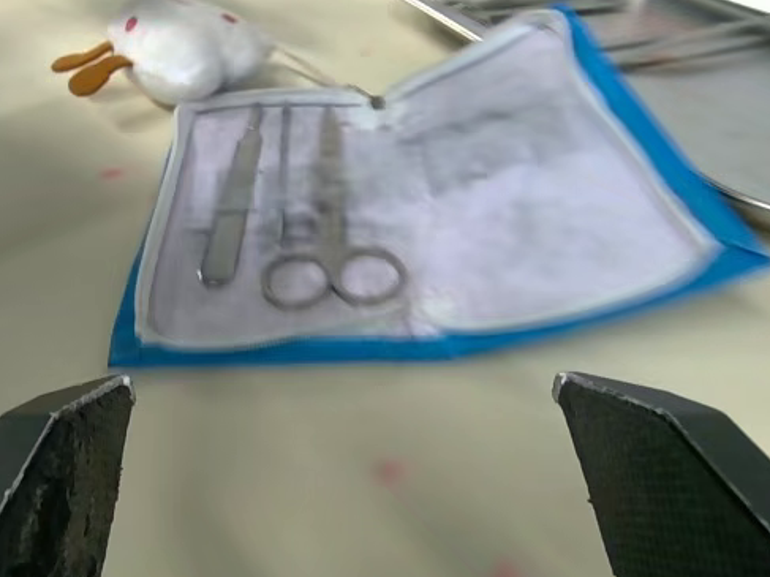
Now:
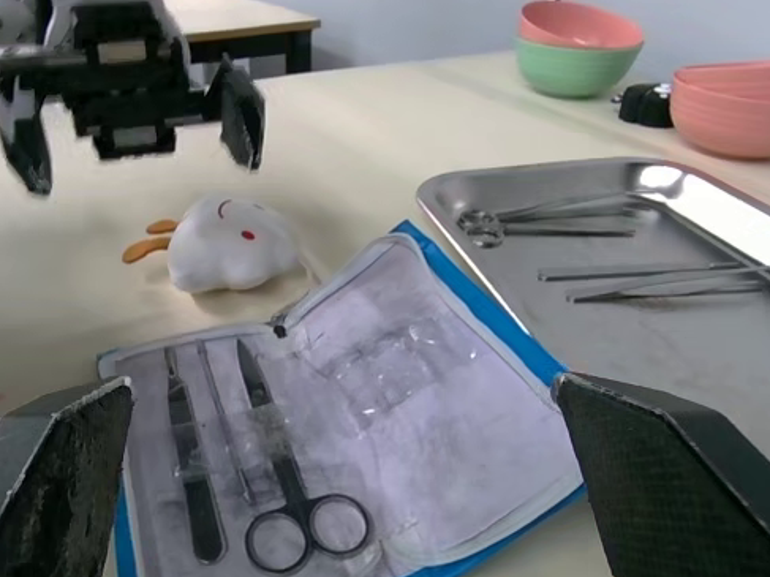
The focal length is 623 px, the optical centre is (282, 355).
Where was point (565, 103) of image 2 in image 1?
out of view
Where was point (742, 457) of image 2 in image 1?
on the gripper
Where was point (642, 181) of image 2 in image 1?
out of view
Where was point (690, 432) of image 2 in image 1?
on the gripper
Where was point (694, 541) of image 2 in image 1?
on the gripper
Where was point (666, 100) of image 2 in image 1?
out of view
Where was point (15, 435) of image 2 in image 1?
on the gripper
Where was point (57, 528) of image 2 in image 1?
on the gripper
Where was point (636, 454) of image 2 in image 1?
on the gripper
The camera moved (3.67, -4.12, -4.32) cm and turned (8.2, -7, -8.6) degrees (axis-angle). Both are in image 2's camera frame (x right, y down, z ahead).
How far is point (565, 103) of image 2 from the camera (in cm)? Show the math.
Same point in image 1: out of view, so can't triangulate
Depth by eye ~ 64.0 cm
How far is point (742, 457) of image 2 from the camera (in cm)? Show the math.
Same point in image 1: it moves with the camera, so can't triangulate
Depth by eye ~ 6.6 cm
